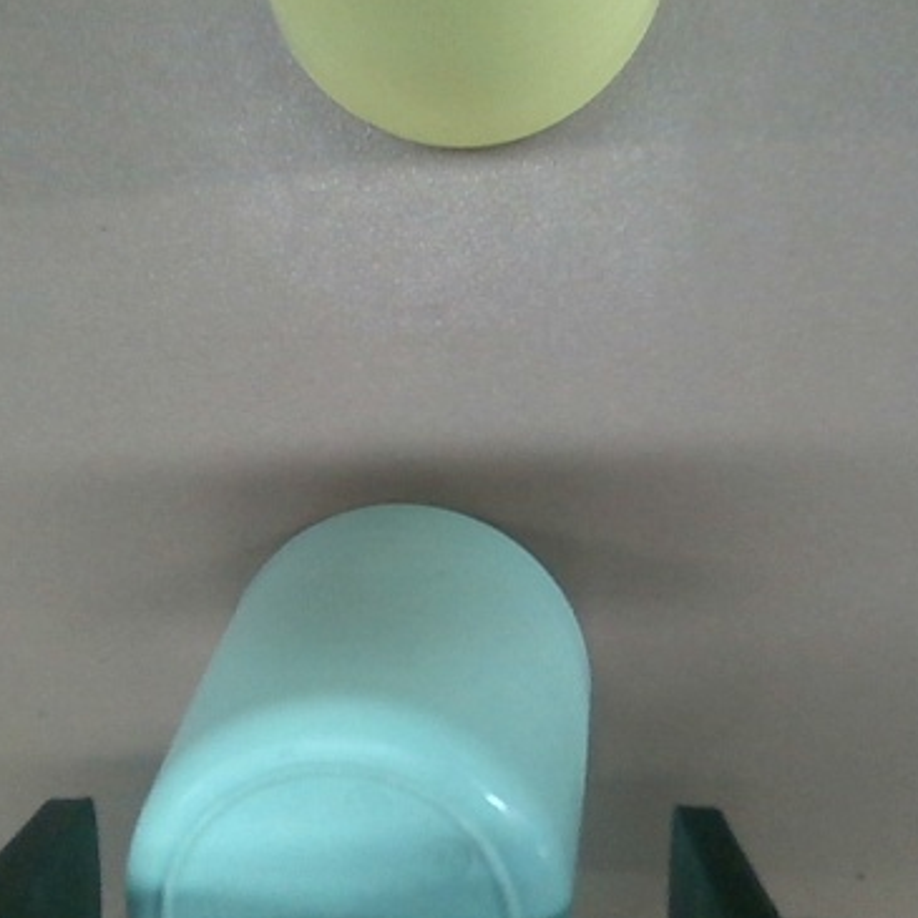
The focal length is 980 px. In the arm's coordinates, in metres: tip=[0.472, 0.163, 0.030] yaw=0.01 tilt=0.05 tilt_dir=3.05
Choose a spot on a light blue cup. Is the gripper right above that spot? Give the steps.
Light blue cup: at (355, 851)
Spot straight below the gripper: (394, 831)
Error right in the image ≈ 0.000 m
Error up in the image ≈ 0.020 m (measured parallel to the ground, though from here the point appears below the landing spot)
Image right, in the arm's axes = (cos(yaw), sin(yaw)) = (cos(0.01), sin(0.01)) = (1.000, 0.010)
Image up, in the arm's axes = (-sin(yaw), cos(yaw)) = (-0.010, 1.000)
Move = error right * image right + error up * image up = 0.000 * (1.000, 0.010) + 0.020 * (-0.010, 1.000) = (0.000, 0.020) m
Goal = tip + move = (0.472, 0.163) + (0.000, 0.020) = (0.472, 0.183) m
Distance to move = sqrt(0.000^2 + 0.020^2) = 0.02000 m
Lined up (within 0.02 m)? 0.02000 >= 0.02, so no
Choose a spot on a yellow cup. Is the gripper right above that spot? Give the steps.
Yellow cup: at (461, 6)
Spot straight below the gripper: (394, 831)
Error right in the image ≈ 0.014 m
Error up in the image ≈ 0.124 m
Image right, in the arm's axes = (cos(yaw), sin(yaw)) = (cos(0.01), sin(0.01)) = (1.000, 0.010)
Image up, in the arm's axes = (-sin(yaw), cos(yaw)) = (-0.010, 1.000)
Move = error right * image right + error up * image up = 0.014 * (1.000, 0.010) + 0.124 * (-0.010, 1.000) = (0.013, 0.124) m
Goal = tip + move = (0.472, 0.163) + (0.013, 0.124) = (0.485, 0.287) m
Distance to move = sqrt(0.013^2 + 0.124^2) = 0.125 m
Lined up (within 0.02 m)? 0.125 >= 0.02, so no
